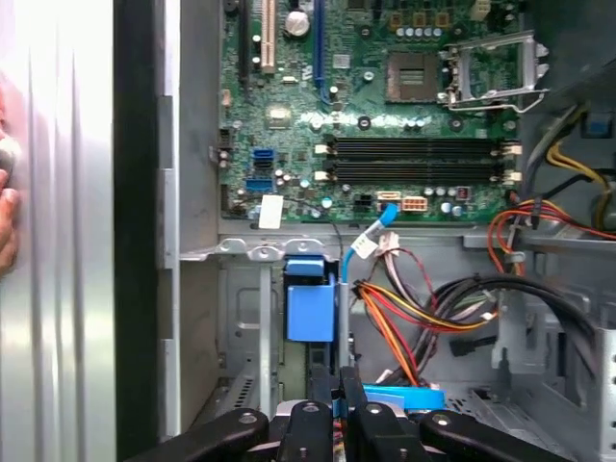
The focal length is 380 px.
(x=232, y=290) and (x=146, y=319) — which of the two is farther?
(x=232, y=290)

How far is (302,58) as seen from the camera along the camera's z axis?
0.32 m

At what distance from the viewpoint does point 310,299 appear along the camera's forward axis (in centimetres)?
17.9

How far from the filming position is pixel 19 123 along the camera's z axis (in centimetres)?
34.3

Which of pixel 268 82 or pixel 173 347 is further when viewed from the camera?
pixel 268 82

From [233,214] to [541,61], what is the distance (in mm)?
269

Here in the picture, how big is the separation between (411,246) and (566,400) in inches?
5.94

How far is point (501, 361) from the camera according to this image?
27.6cm

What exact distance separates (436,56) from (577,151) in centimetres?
14.6

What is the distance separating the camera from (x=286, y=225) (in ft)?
1.07

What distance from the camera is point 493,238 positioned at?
311mm

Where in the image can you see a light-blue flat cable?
(388, 215)

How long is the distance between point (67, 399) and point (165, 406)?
0.824 feet

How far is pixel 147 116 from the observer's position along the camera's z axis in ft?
0.54

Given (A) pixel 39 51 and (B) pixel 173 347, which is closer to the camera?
(B) pixel 173 347

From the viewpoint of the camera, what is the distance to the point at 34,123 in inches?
13.51

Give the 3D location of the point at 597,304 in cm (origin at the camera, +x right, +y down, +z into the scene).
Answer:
(16.9, 4.0, 22.0)

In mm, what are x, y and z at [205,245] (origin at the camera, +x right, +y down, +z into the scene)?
(-80, 8, 297)
